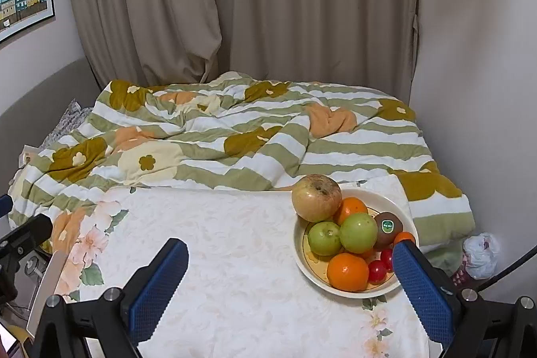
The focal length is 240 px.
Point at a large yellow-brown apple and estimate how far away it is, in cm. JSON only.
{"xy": [316, 198], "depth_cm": 33.0}
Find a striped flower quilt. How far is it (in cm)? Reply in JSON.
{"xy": [228, 140], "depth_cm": 85.1}
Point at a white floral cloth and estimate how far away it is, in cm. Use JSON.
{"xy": [248, 279], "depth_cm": 33.2}
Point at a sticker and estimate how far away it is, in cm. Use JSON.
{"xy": [388, 228], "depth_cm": 33.5}
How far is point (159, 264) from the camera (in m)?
0.083
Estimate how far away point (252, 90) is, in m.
1.190
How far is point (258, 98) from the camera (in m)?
1.170
